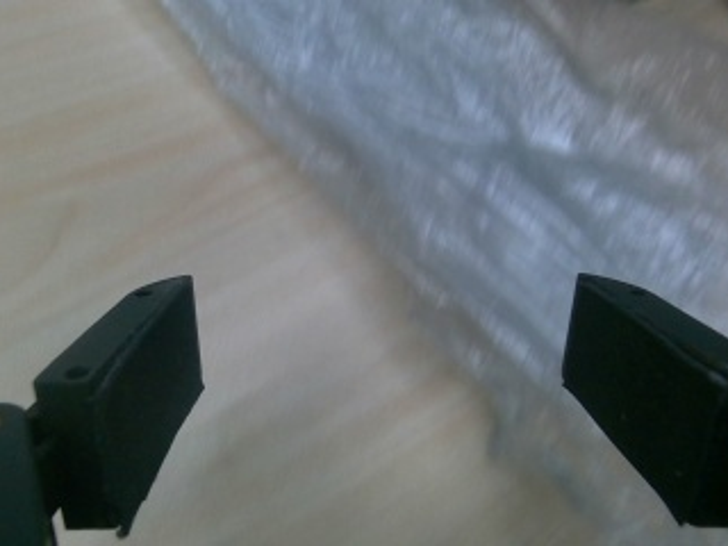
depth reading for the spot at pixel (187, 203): 166 mm
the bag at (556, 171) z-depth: 197 mm
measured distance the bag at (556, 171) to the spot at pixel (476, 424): 104 mm
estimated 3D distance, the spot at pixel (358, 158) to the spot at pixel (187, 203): 64 mm
